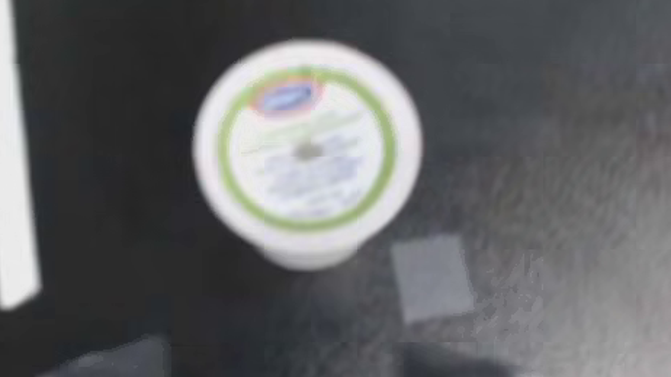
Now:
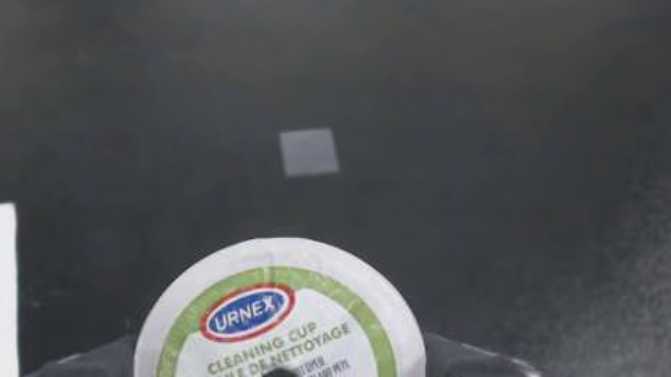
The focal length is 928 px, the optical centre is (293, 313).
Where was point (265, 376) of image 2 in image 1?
moved
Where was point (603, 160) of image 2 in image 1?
out of view
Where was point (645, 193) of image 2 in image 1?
out of view
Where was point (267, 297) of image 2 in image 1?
moved
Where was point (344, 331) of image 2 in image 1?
moved
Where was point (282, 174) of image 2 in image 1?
out of view
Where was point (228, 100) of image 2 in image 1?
out of view
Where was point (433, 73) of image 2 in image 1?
out of view
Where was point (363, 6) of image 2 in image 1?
out of view
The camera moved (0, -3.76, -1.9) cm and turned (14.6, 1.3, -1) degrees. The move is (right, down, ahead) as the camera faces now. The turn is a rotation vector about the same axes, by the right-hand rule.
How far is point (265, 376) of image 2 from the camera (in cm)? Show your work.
Match in image 1: it moved, so can't triangulate
Depth by eye ~ 12.2 cm
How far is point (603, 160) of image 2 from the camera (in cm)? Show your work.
Match in image 1: out of view, so can't triangulate
Depth by eye ~ 31.5 cm
